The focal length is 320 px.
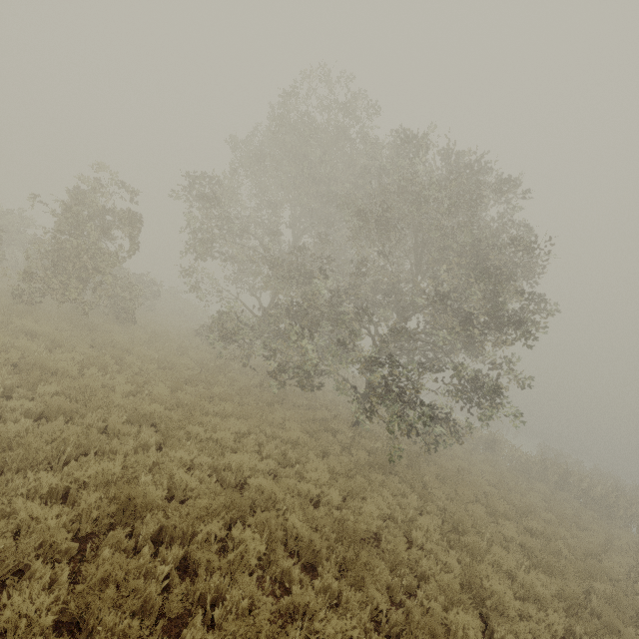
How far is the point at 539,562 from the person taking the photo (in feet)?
27.5

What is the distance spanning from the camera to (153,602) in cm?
376

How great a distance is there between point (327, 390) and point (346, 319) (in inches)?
397

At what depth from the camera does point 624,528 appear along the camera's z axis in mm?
15641

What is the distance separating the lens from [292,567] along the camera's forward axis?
202 inches

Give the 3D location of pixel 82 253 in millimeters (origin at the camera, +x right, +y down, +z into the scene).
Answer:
(-8970, -2512, 12086)

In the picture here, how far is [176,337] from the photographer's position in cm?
1777

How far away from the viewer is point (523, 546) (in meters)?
9.17

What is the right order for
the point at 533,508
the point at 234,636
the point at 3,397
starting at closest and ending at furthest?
the point at 234,636 → the point at 3,397 → the point at 533,508

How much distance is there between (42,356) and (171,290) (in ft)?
85.9

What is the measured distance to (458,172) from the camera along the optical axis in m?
11.2

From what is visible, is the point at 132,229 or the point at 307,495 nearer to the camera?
the point at 307,495

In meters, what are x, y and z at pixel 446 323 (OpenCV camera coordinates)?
(4.53, 0.16, 11.37)

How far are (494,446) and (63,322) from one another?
82.0 ft

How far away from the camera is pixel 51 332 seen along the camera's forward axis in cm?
1026

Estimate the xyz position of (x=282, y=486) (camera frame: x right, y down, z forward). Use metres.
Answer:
(-0.82, 3.68, 7.03)

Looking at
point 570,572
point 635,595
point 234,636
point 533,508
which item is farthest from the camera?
point 533,508

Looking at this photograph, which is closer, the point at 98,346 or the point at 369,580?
the point at 369,580

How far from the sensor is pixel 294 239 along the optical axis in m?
19.2

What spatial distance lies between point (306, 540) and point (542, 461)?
21.6 meters

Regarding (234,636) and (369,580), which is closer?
(234,636)

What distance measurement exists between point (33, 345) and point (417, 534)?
10915mm

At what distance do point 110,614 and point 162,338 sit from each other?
1529 centimetres
